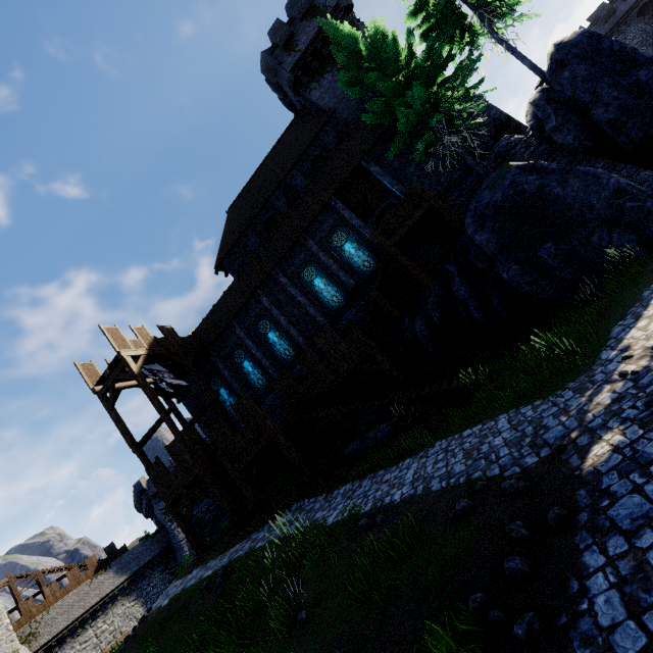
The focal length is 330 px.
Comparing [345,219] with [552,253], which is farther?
[345,219]

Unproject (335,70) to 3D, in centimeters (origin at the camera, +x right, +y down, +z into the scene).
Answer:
(65, -1929, 2464)

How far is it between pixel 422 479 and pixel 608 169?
53.8 ft

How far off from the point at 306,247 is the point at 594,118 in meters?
15.7

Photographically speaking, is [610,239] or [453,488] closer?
[453,488]

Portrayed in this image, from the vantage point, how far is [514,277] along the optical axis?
48.2 ft

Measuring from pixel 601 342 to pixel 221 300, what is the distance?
23.5 meters

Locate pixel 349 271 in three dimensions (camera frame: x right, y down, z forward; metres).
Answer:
(1.47, -3.49, 20.88)

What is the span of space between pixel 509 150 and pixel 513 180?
227 inches

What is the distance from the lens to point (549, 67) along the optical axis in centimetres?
1472

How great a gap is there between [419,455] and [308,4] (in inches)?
1257

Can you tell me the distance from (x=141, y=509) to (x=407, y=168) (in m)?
58.4

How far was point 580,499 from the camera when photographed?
437 centimetres

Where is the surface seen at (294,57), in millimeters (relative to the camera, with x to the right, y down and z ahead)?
(-2484, -20779, 25234)

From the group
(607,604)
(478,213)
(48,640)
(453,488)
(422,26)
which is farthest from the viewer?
(48,640)

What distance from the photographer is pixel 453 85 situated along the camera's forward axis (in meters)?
15.4

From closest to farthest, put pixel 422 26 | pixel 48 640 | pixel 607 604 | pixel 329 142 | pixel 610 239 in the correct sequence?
1. pixel 607 604
2. pixel 610 239
3. pixel 422 26
4. pixel 329 142
5. pixel 48 640

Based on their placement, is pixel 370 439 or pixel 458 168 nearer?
pixel 370 439

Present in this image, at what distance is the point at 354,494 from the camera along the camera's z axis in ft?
34.7

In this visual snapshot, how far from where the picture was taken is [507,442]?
715cm

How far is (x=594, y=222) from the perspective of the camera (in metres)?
12.3

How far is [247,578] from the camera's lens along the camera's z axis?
32.8 ft

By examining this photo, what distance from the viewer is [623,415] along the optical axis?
5117 mm
